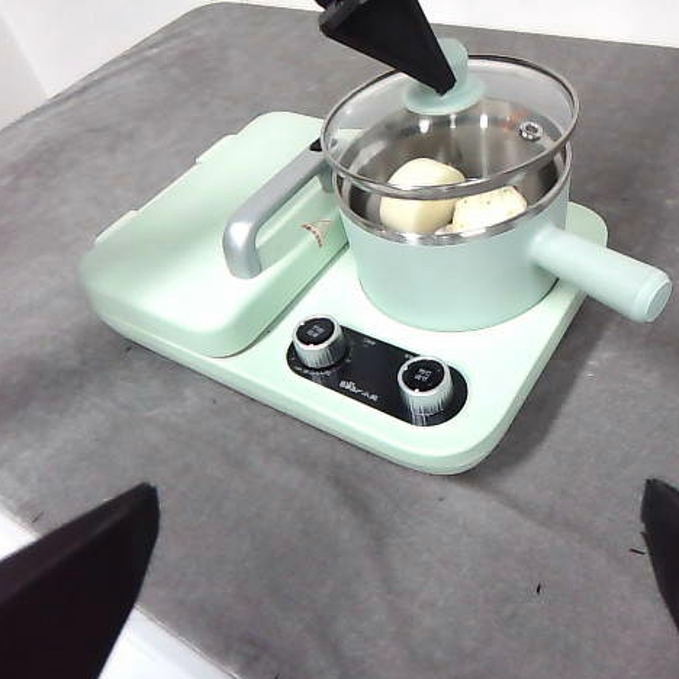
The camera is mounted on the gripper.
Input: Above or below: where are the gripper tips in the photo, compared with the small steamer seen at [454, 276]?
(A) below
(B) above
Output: A
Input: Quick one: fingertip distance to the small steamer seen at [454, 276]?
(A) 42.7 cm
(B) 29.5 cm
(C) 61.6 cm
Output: B
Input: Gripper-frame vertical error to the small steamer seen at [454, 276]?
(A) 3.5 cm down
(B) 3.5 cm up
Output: A
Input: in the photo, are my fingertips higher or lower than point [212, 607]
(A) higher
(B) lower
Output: A
